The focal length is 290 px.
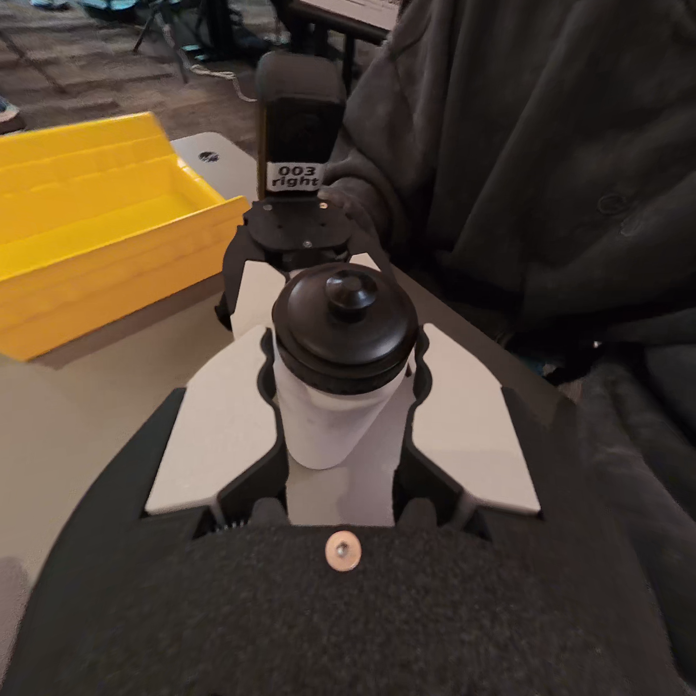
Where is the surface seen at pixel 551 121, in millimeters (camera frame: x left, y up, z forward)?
(-193, 215, 278)

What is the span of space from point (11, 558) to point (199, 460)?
303 millimetres

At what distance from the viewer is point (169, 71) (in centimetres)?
210.6

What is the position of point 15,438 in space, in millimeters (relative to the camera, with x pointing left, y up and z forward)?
(300, -81, 264)

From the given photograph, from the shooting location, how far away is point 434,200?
16.91 inches

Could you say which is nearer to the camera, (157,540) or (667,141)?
(157,540)

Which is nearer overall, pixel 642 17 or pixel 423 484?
pixel 423 484

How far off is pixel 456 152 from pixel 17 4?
4.117m

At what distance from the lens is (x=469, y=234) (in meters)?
0.397

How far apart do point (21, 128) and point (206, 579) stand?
1666 millimetres

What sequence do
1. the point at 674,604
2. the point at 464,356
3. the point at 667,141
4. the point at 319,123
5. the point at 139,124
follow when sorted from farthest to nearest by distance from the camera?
the point at 139,124 → the point at 667,141 → the point at 674,604 → the point at 319,123 → the point at 464,356

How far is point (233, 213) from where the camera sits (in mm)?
332

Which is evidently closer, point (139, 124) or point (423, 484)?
point (423, 484)

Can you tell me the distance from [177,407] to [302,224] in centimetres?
16.2

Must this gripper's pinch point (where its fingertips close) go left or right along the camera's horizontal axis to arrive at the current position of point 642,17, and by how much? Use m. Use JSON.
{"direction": "right", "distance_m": 0.221}

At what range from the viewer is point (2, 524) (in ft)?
0.762

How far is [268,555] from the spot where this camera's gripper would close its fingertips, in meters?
0.105

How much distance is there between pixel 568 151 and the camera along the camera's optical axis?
11.28 inches

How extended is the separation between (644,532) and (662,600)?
0.144ft

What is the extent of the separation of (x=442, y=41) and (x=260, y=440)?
1.456ft

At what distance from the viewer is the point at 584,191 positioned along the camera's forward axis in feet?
0.957

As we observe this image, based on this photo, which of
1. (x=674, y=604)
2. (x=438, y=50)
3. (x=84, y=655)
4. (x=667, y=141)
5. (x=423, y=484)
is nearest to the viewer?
(x=84, y=655)

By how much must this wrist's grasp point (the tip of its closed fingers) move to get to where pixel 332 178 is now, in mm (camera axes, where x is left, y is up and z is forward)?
(23, 253, 309)

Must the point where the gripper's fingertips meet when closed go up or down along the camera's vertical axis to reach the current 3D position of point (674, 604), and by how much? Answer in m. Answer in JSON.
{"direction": "down", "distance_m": 0.189}

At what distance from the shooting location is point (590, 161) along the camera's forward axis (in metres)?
0.279

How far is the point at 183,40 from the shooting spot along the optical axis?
7.865 feet

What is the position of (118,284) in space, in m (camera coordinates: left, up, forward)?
(0.237, 0.066, 0.301)
